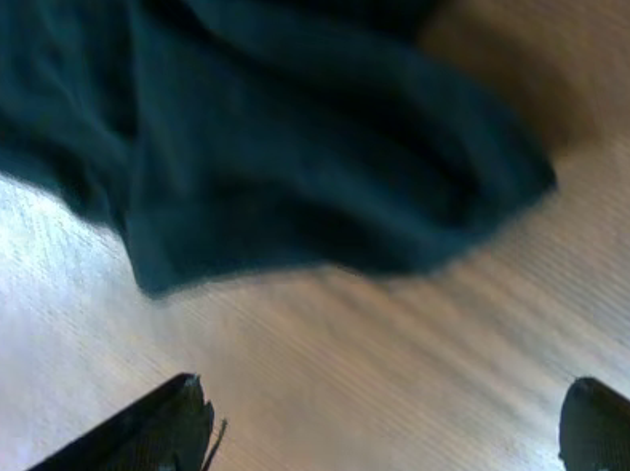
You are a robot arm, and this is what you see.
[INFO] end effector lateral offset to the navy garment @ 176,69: left: 53 mm
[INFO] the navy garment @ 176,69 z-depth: 131 mm
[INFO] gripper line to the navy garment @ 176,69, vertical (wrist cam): up: 50 mm
